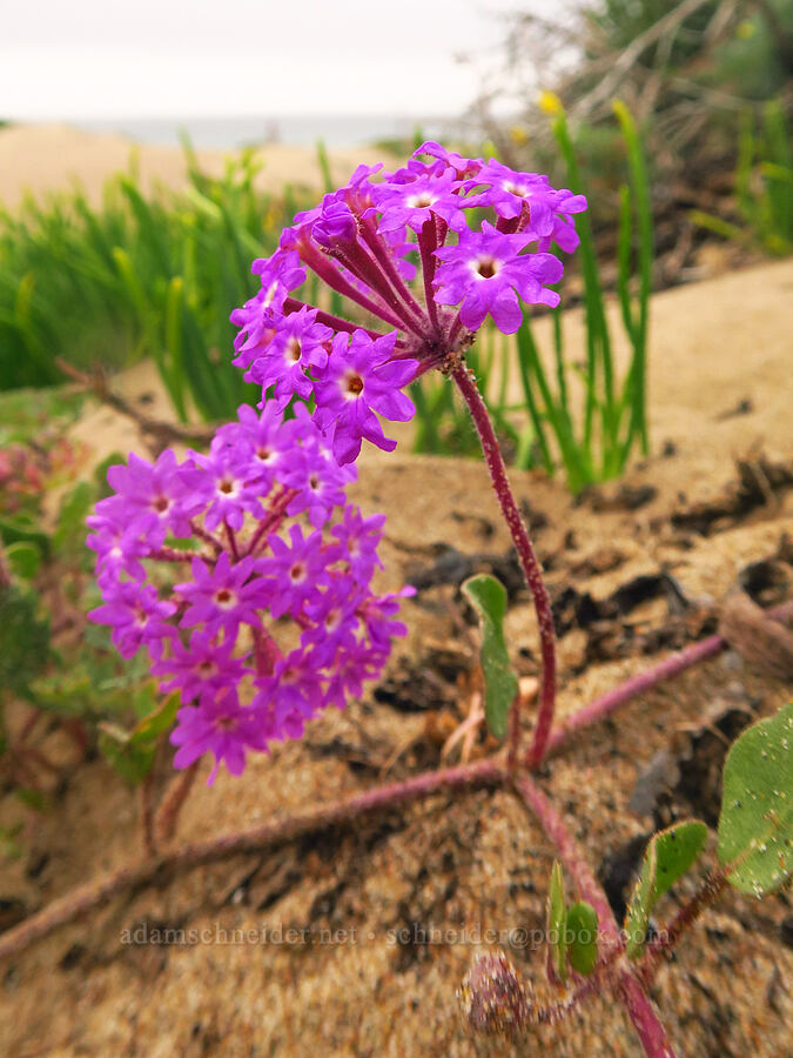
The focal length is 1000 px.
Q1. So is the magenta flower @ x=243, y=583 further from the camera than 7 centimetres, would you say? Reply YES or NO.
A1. YES

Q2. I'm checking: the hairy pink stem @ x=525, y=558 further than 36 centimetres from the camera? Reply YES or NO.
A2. NO

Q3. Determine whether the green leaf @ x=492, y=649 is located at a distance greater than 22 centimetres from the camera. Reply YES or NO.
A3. NO

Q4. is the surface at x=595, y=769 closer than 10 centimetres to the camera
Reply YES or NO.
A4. NO

